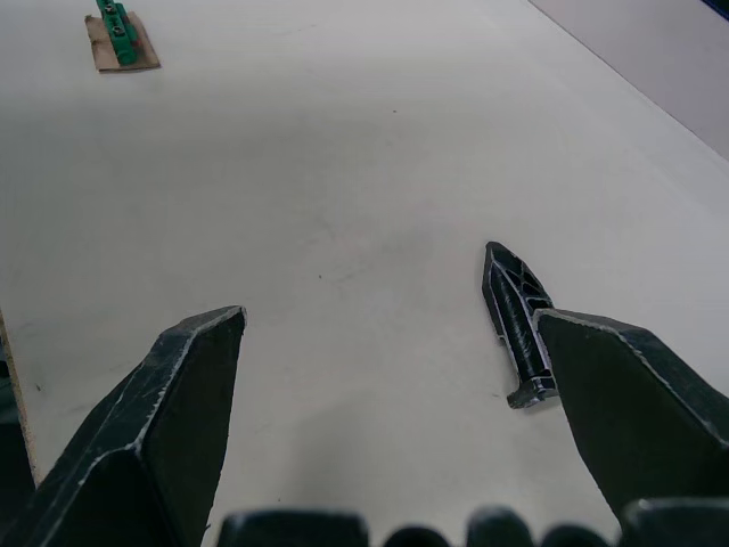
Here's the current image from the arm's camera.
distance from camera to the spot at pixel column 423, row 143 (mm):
228
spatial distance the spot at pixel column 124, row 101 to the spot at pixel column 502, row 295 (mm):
194
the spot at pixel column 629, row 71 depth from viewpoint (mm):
314
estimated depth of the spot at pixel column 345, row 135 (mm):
222
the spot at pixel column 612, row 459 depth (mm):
76
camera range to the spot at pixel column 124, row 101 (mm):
210
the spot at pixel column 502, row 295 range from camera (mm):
173
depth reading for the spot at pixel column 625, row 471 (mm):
72
